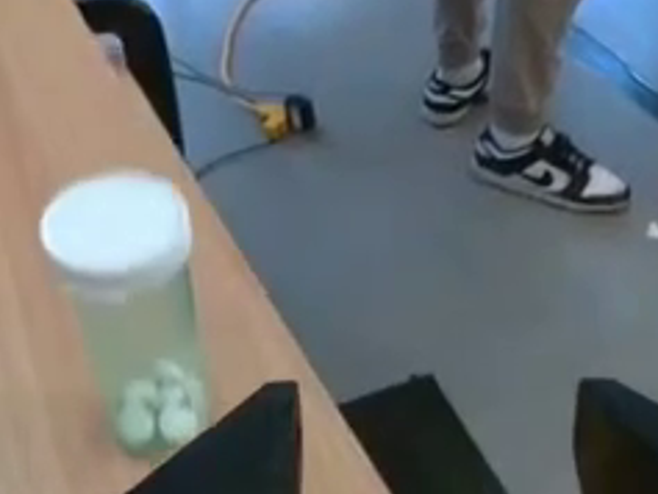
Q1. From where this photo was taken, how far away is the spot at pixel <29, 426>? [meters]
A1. 0.21 metres.

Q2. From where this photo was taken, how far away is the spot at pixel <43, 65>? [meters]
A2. 0.31 metres.

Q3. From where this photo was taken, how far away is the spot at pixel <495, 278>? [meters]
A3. 1.60 metres.

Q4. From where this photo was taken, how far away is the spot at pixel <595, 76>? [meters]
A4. 2.05 metres.

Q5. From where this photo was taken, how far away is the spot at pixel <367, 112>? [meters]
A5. 1.95 metres.

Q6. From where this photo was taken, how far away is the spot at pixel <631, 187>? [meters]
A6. 1.77 metres.

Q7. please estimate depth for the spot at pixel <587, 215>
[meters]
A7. 1.72 metres.

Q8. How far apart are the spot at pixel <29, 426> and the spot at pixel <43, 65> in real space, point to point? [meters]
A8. 0.15 metres.

